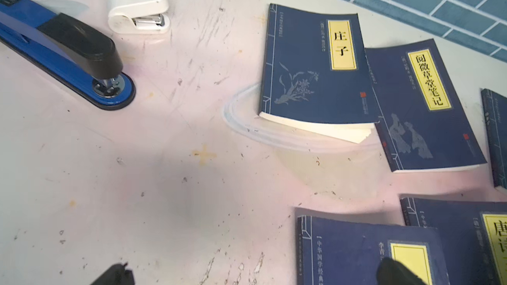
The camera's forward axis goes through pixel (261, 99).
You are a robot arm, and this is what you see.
(1) The small white stapler's position minus the fingertip position, in camera axes x right, y down, z forward, units of millimeters: what is it?
Solution: (-124, -158, 181)
(2) Find x, y, z, in millimeters, such that the dark blue book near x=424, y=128 is at the fingertip point plus (x, y, z) along the camera axes x right, y down, z forward.
Solution: (222, -38, 245)
